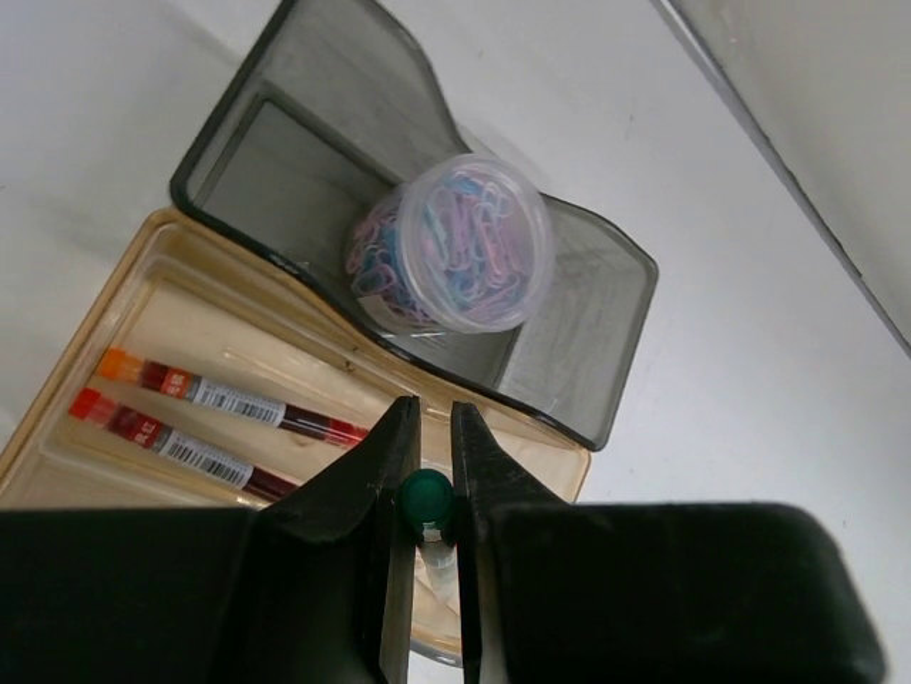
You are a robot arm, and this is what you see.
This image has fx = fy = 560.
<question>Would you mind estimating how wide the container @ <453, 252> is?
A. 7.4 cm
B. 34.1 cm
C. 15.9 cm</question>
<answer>A</answer>
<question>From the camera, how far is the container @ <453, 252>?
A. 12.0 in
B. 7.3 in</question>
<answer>B</answer>
